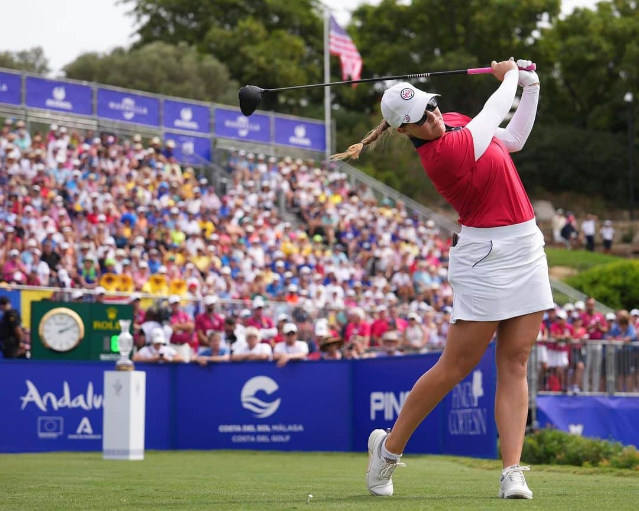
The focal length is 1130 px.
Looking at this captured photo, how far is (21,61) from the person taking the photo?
6444 centimetres

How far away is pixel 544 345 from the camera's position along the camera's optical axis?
17.0m

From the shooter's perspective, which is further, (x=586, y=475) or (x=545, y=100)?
(x=545, y=100)

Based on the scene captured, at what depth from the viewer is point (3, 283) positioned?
17641 mm

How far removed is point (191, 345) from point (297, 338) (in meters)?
2.40

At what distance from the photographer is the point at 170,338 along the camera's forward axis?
56.0 feet

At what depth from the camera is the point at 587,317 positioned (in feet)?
69.3

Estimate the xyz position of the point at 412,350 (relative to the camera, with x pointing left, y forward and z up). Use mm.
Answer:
(-1555, 19016, -1595)

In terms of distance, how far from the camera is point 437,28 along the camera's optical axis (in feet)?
189

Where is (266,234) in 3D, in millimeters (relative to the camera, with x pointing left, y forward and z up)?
(1177, 25156, 467)

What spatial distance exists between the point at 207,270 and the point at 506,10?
3748cm

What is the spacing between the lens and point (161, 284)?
20000 mm

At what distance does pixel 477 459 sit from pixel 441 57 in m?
46.2

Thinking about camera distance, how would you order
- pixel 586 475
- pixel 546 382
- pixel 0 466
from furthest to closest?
pixel 546 382 → pixel 0 466 → pixel 586 475

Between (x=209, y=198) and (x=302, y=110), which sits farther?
(x=302, y=110)

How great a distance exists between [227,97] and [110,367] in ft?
130

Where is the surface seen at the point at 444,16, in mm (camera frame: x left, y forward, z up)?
(-6360, 57812, 12222)

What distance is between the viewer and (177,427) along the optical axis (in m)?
16.3

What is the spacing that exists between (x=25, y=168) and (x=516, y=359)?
60.0 ft

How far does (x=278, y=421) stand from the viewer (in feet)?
51.6

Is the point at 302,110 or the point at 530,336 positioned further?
the point at 302,110

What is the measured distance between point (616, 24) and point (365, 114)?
12994mm

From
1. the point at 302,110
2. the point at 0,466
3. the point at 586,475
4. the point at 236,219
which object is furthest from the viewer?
the point at 302,110
